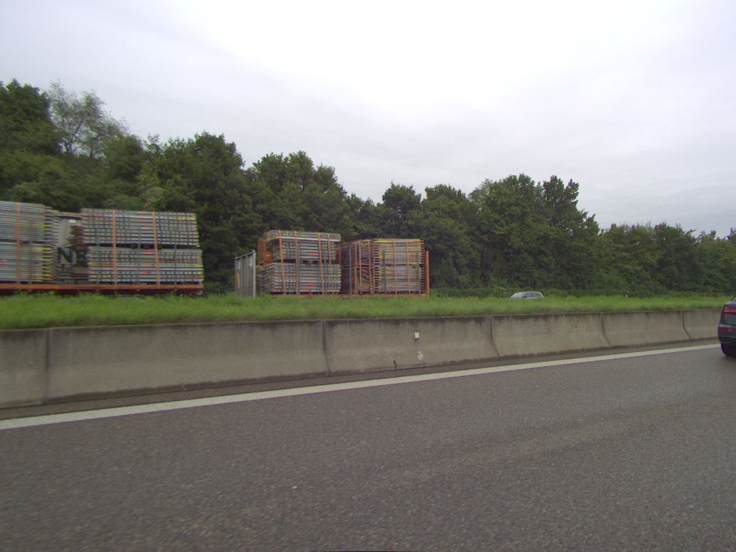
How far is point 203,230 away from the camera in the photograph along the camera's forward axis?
46.9 feet

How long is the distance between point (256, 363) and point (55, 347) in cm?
236

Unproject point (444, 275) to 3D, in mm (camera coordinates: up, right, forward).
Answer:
(8, 3199, 18951)

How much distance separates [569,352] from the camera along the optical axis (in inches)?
368

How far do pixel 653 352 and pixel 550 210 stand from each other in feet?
172

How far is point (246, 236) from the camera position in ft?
48.6

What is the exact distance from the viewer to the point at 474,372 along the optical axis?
714 centimetres

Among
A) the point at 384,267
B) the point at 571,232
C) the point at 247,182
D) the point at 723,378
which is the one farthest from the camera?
the point at 571,232

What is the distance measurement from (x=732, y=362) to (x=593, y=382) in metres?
3.98

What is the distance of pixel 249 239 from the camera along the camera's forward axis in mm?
14997

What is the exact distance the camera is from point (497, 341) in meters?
8.76

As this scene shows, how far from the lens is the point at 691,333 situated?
785cm

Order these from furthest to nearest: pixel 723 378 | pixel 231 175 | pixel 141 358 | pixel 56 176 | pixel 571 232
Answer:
pixel 571 232 > pixel 231 175 > pixel 56 176 > pixel 723 378 > pixel 141 358

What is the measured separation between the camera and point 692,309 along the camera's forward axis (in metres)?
7.92

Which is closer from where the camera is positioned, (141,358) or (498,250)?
(141,358)

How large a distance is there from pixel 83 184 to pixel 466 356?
33373 mm

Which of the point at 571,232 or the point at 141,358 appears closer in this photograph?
the point at 141,358

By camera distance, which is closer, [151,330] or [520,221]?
[151,330]

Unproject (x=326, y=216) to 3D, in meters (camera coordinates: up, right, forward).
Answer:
(5.09, -3.70, 40.85)

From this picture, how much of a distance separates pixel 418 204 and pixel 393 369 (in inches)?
1726

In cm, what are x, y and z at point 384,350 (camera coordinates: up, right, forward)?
(-119, 27, 747)

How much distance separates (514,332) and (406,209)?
41.0 metres

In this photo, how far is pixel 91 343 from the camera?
5.51 metres
